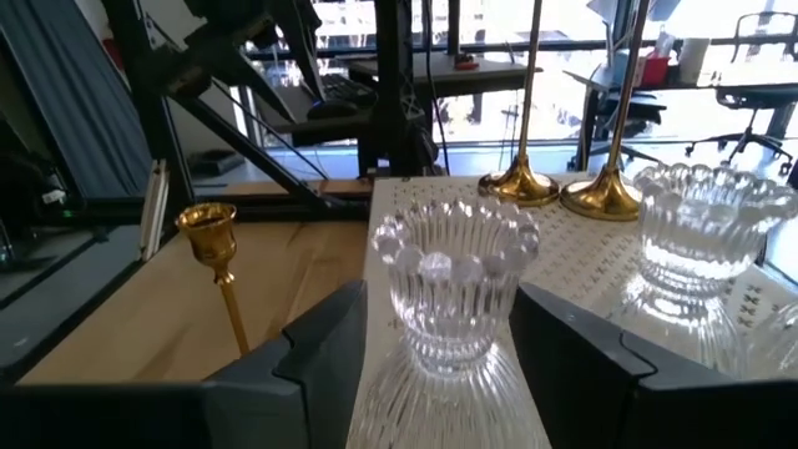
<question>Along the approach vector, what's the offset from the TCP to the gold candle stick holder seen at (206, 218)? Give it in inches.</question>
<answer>To be level with the gold candle stick holder seen at (206, 218), the gripper must still advance 4.8in.</answer>
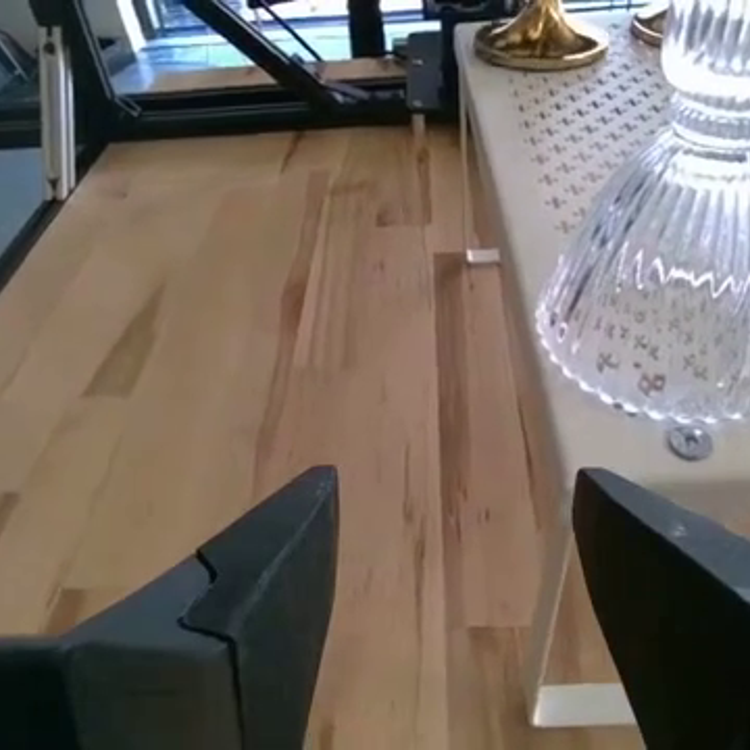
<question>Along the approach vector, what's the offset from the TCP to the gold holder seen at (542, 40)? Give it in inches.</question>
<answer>To be level with the gold holder seen at (542, 40), the gripper must still advance 10.2in.</answer>
